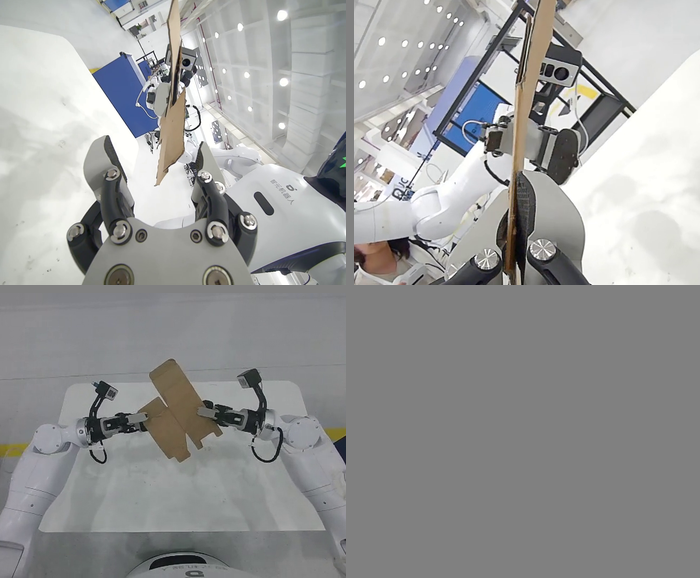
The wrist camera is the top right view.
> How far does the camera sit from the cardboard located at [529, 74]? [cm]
about 11.9 centimetres
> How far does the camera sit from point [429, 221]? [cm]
about 50.9 centimetres
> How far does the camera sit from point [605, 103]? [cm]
about 155.4 centimetres
